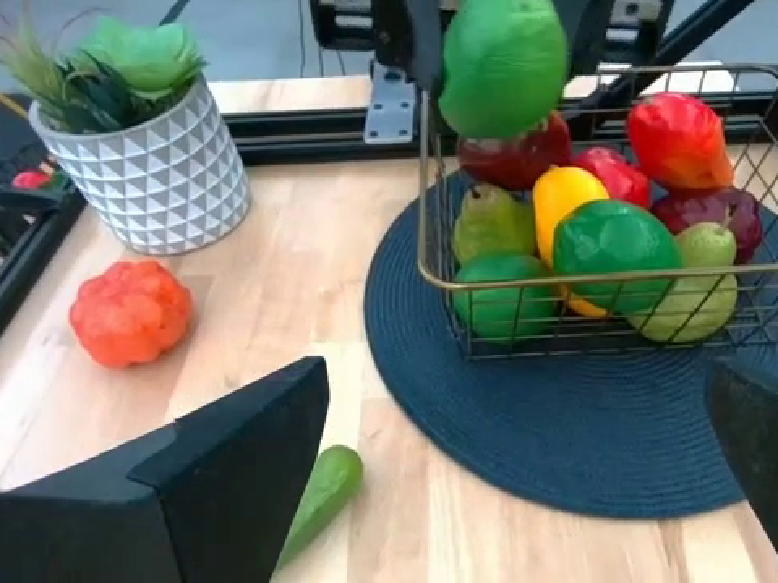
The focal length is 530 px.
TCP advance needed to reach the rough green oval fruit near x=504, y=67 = 4.3 in
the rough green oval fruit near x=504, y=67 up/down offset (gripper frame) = 2.7 in up
